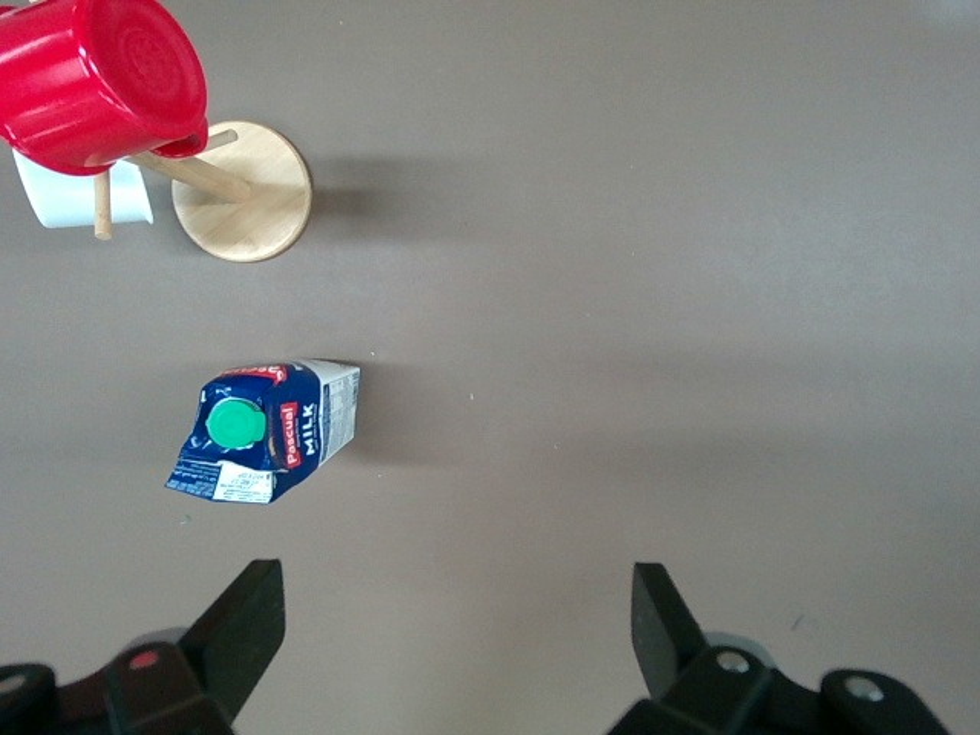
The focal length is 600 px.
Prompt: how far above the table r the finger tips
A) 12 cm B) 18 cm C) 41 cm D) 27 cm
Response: C

